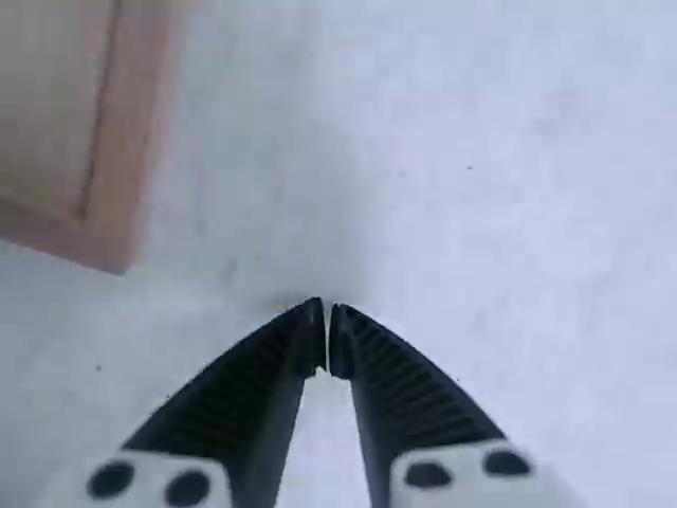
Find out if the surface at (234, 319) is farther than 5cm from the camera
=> Yes
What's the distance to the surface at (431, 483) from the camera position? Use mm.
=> 73
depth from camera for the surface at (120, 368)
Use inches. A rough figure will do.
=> 5
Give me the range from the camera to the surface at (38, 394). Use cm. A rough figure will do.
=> 13
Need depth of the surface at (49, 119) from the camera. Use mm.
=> 103
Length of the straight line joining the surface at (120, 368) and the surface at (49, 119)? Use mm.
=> 65
